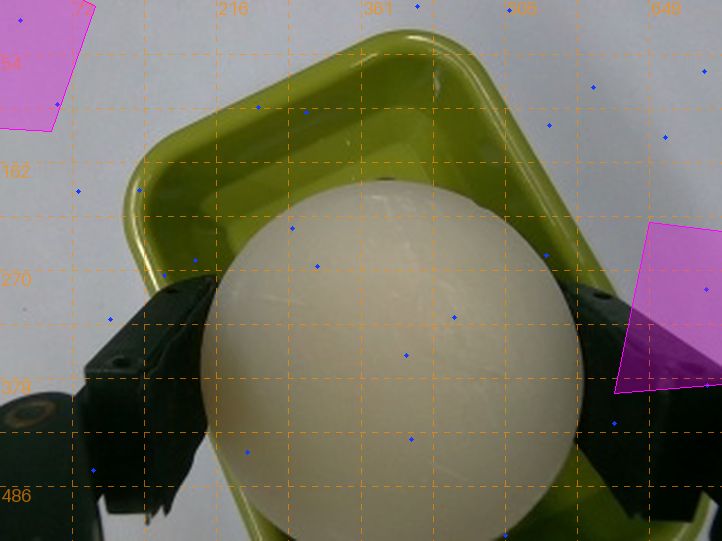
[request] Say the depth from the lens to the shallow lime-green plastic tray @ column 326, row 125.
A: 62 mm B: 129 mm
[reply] B
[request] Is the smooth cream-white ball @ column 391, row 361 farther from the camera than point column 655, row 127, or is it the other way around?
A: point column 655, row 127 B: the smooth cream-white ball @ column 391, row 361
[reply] A
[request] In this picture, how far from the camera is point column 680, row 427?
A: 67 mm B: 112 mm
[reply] A
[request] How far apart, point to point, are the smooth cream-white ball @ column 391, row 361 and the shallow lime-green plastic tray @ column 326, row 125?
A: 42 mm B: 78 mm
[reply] B
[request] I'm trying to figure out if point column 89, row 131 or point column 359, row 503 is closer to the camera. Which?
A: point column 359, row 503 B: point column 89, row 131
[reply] A
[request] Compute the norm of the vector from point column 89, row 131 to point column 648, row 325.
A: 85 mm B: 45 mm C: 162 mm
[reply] C
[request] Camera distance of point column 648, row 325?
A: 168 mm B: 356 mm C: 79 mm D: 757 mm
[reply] C
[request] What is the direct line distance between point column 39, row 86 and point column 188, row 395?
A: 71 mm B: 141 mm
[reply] B
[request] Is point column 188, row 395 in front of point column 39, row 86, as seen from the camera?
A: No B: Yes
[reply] B
